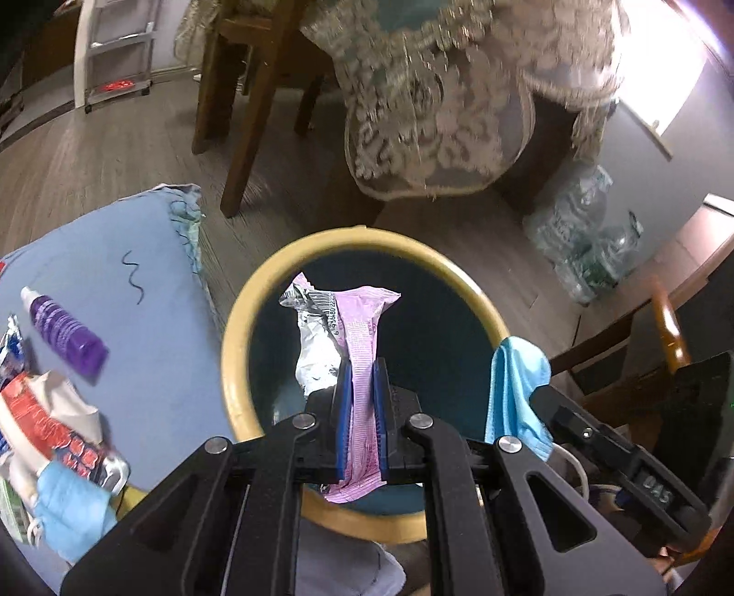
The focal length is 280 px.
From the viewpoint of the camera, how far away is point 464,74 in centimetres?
15.9

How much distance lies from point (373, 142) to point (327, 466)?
0.896 ft

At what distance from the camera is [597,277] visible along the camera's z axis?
89.1 centimetres

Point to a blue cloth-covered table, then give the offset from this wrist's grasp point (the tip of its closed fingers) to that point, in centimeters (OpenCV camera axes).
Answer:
(138, 257), offset (-19.3, -7.2, 5.3)

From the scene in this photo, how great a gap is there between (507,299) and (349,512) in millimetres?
781

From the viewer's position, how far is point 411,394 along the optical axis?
93mm

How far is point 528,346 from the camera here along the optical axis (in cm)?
13.6

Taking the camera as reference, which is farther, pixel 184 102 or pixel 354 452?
pixel 184 102

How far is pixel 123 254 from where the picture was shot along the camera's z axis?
178 mm

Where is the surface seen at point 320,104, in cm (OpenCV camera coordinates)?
(-19.6, -89.9, 105.9)

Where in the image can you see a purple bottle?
(64, 335)

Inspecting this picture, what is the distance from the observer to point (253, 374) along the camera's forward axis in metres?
0.170

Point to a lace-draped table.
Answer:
[436, 115]

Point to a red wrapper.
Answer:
[51, 431]

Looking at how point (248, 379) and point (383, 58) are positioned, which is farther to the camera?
point (383, 58)

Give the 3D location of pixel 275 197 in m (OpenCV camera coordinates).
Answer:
(-0.216, -0.251, 0.632)

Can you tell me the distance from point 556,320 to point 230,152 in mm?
1194

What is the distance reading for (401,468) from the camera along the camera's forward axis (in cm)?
6.3

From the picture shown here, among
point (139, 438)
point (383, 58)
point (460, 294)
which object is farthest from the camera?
point (460, 294)

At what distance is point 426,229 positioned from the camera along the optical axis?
0.786 m

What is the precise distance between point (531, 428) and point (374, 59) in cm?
31.9

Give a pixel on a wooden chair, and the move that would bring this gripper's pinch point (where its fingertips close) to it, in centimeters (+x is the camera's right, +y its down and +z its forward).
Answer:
(258,108), offset (-17.1, -34.8, 23.0)
